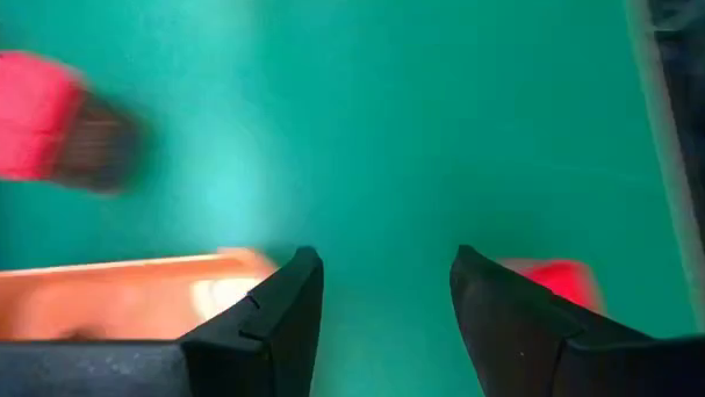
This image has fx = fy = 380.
whats closer to the camera the surface at 565,35 or the surface at 40,293
Answer:
surface at 40,293
What's the straight distance from the surface at 590,7 over to the surface at 565,35? Use m. Digits only.
Answer:
0.038
How far is the surface at 512,252 from me, looking through this camera? Use m. Digits only.
Answer:
0.300
Looking at this photo, what's the depth of the surface at 590,7? Use m. Digits only.
Answer:
0.338
Guess how far the surface at 582,161 is from the lens. Use m. Digits only.
Answer:
0.315
